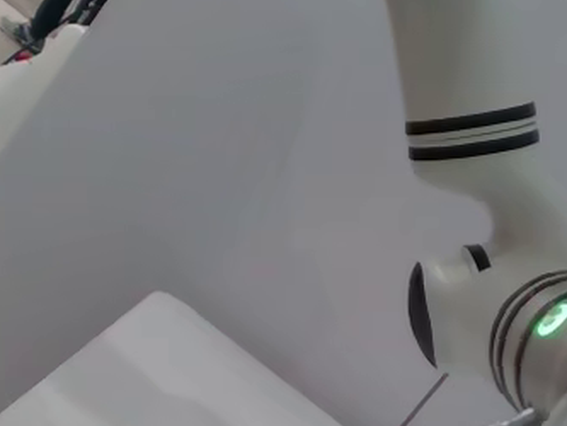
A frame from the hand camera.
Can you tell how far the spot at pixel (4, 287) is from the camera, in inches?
The spot at pixel (4, 287) sits about 33.0 inches away.
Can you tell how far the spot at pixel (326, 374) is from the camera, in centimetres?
It's about 81.6 centimetres away.
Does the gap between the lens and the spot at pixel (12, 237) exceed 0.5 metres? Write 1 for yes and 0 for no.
1
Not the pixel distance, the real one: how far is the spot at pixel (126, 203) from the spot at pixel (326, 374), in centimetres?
It's about 20.7 centimetres.
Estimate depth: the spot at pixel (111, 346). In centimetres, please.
Approximately 64.0 centimetres.
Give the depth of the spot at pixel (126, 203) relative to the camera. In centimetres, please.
It's about 81.6 centimetres away.
